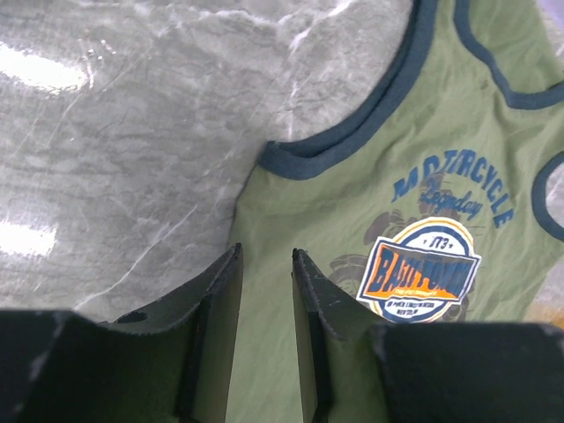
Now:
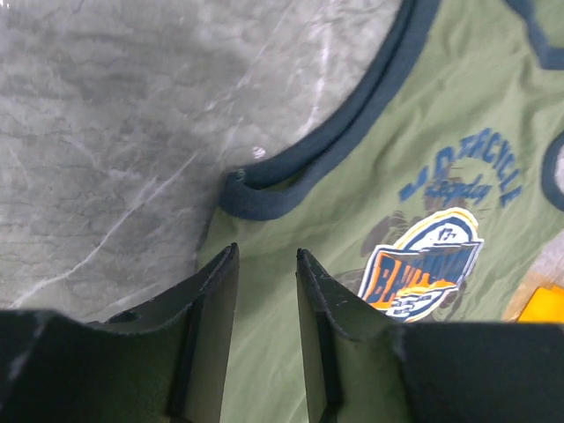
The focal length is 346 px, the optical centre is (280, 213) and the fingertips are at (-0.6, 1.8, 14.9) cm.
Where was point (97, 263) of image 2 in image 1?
[128, 283]
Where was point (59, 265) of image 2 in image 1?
[103, 284]
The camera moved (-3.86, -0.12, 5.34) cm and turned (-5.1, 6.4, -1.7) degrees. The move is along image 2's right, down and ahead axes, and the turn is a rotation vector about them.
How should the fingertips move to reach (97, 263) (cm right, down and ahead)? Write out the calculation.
Match in image 1: (128, 283)
Lens distortion: small
Corrected for the turn = (128, 283) rotated by (5.1, -6.4, 1.7) degrees = (80, 249)
Disparity in x = 80 - 97 = -17 px
Pixels from centre = 80 - 280 = -200 px
Depth = (focal length * move right - pixels from centre * move ahead) / disparity = (346 * (-3.86) - (-200) * 5.34) / (-17) = (-1335.56 - (-1068)) / (-17) = -267.56 / (-17) = 15.7 cm
Right of the camera = (x - centre x) * depth / focal length = (97 - 280) * 15.7 / 346 = -8.3 cm
Down from the camera = (y - centre y) * depth / focal length = (263 - 213) * 15.7 / 346 = 2.3 cm
Offset = (right, down, depth) - fingertips = (-8.3, 2.3, 15.7) - (-0.6, 1.8, 14.9) = (-7.7, 0.5, 0.8) cm
Between the fingers? no
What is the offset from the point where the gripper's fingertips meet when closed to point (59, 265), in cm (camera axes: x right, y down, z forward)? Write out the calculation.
Match in image 1: (103, 284)
Lens distortion: small
Corrected for the turn = (103, 284) rotated by (5.1, -6.4, 1.7) degrees = (52, 250)
Disparity in y = 250 - 265 = -15 px
Pixels from centre = 250 - 213 = 37 px
Depth = (focal length * move down - pixels from centre * move ahead) / disparity = (346 * (-0.12) - 37 * 5.34) / (-15) = (-41.52 - 197.58) / (-15) = -239.1 / (-15) = 15.9 cm
Right of the camera ≈ -10.3 cm
Down from the camera ≈ 2.4 cm
Offset = (right, down, depth) - fingertips = (-10.3, 2.4, 15.9) - (-0.6, 1.8, 14.9) = (-9.7, 0.6, 1.0) cm
Between the fingers? no
